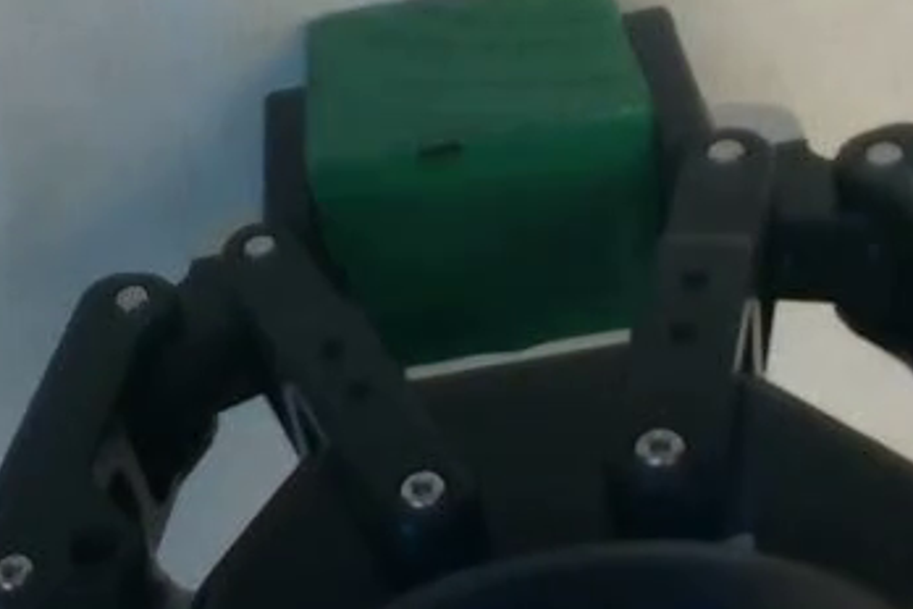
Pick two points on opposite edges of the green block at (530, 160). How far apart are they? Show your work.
True span ≈ 4.9 cm
Edges: (309, 201), (662, 137)
Apparent span = √((662 - 309)² + (201 - 137)²) = 359 px
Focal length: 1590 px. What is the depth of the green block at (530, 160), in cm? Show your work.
Distance = focal length × true span / apparent span = 1590 × 4.9 / 359 = 21.7 cm
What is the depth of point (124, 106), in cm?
27.8
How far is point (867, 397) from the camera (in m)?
0.308
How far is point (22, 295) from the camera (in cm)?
30.4
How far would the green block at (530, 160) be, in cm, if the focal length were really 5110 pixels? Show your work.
Distance = focal length × true span / apparent span = 5110 × 4.9 / 359 = 69.7 cm
